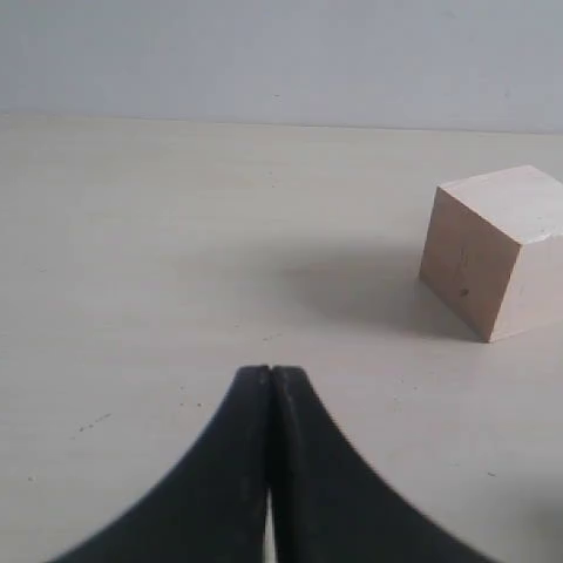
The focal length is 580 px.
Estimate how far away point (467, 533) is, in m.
0.276
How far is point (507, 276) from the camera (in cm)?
35.0
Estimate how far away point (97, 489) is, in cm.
29.1
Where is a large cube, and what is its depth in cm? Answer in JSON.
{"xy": [514, 246], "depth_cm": 34.0}
